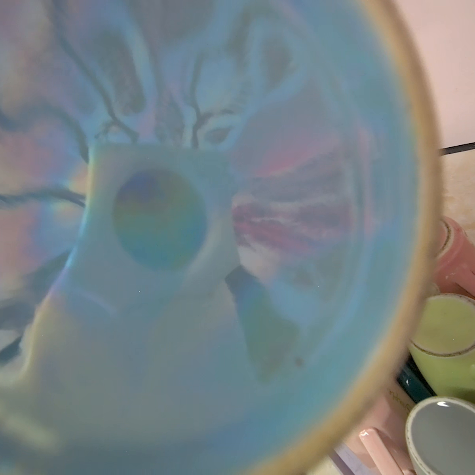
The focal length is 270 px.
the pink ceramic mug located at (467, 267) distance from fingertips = 0.28 m
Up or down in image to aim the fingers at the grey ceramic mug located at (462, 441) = Down
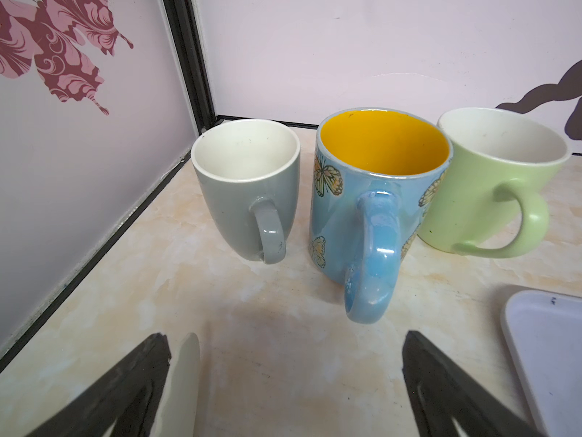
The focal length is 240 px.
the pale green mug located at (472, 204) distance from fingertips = 0.17 m
